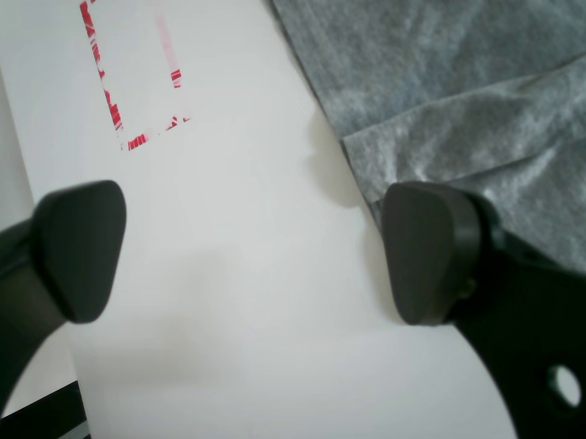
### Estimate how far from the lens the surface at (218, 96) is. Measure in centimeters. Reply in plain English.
The surface at (218, 96) appears at a camera distance of 25.8 centimeters.

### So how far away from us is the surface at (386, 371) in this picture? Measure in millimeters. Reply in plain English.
The z-distance from the camera to the surface at (386, 371) is 216 millimeters.

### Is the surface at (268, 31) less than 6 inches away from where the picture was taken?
Nope

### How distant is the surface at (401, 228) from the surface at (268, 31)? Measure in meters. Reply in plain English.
From the surface at (268, 31) to the surface at (401, 228) it is 0.211 meters.

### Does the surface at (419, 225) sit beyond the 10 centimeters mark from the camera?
Nope

